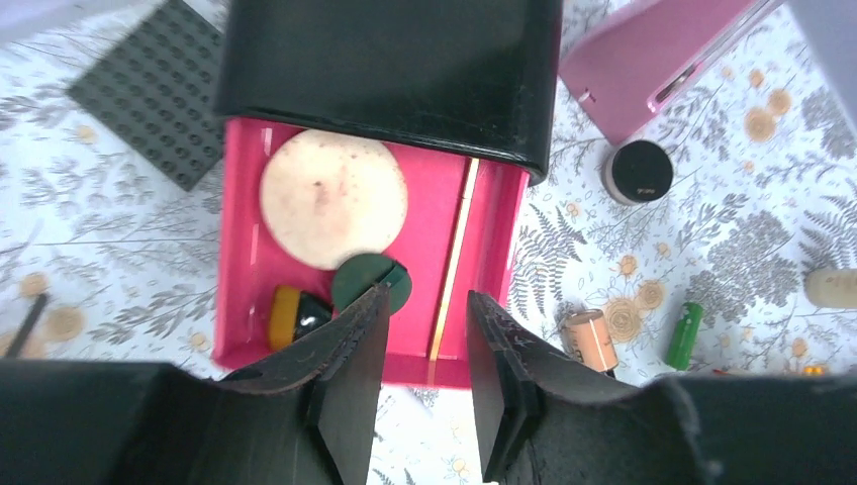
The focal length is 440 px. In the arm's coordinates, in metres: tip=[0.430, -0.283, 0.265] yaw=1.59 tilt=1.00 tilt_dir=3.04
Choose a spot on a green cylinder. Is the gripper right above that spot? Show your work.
Green cylinder: pixel (682, 343)
Going straight down, the gripper lands at: (377, 299)
Gap right in the image ≈ 0.302 m
Gap up in the image ≈ -0.044 m
Image right, in the arm's axes = (cos(yaw), sin(yaw)) = (cos(1.59), sin(1.59)) = (-0.019, 1.000)
Image up, in the arm's axes = (-sin(yaw), cos(yaw)) = (-1.000, -0.019)
Move = gap right × image right + gap up × image up = 0.302 × (-0.019, 1.000) + (-0.044) × (-1.000, -0.019) = (0.038, 0.303) m
Goal = tip + move = (0.430, -0.283) + (0.038, 0.303) = (0.468, 0.020) m
Length of the move = √(0.038² + 0.303²) = 0.305 m
Lined up (within 0.02 m)? 0.305 ≥ 0.02, so no
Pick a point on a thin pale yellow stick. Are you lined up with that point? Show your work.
Thin pale yellow stick: pixel (456, 250)
Going straight down, the gripper lands at: (377, 299)
Gap right in the image ≈ 0.044 m
Gap up in the image ≈ 0.033 m
Image right, in the arm's axes = (cos(yaw), sin(yaw)) = (cos(1.59), sin(1.59)) = (-0.019, 1.000)
Image up, in the arm's axes = (-sin(yaw), cos(yaw)) = (-1.000, -0.019)
Move = gap right × image right + gap up × image up = 0.044 × (-0.019, 1.000) + 0.033 × (-1.000, -0.019) = (-0.034, 0.043) m
Goal = tip + move = (0.430, -0.283) + (-0.034, 0.043) = (0.396, -0.240) m
Length of the move = √((-0.034)² + 0.043²) = 0.055 m
Lined up (within 0.02 m)? 0.055 ≥ 0.02, so no
